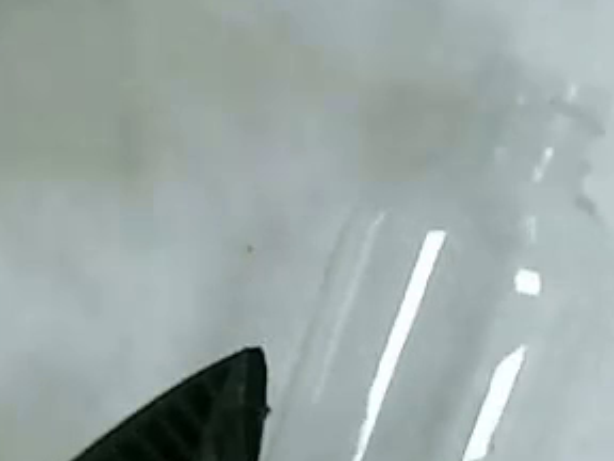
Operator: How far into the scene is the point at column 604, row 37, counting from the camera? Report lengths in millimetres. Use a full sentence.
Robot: The depth of the point at column 604, row 37 is 157 mm.
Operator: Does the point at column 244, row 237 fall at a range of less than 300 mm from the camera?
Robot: Yep
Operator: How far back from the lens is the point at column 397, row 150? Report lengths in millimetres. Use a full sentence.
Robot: The picture puts the point at column 397, row 150 at a depth of 159 mm.
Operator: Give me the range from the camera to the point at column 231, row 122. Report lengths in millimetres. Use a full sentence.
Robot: The picture puts the point at column 231, row 122 at a depth of 156 mm.
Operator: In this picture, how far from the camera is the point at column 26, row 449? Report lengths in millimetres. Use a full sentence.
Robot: Seen from the camera, the point at column 26, row 449 lies at a depth of 167 mm.
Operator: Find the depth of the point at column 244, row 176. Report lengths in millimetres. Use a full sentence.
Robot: The camera is separated from the point at column 244, row 176 by 158 mm.
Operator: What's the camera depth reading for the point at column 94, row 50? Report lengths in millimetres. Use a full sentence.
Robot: The point at column 94, row 50 sits 152 mm from the camera.
